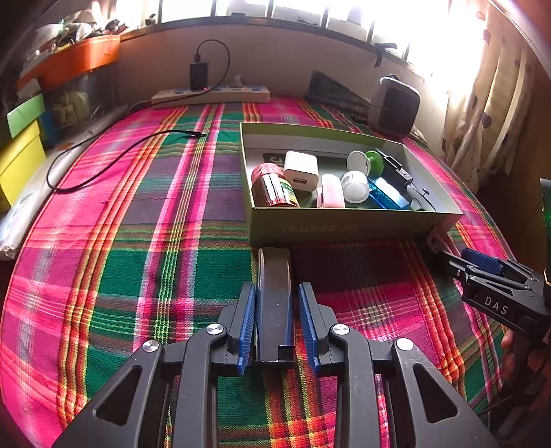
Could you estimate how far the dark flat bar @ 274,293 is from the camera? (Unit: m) 0.116 meters
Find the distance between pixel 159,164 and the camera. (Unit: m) 0.203 meters
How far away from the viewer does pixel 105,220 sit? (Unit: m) 0.145 meters
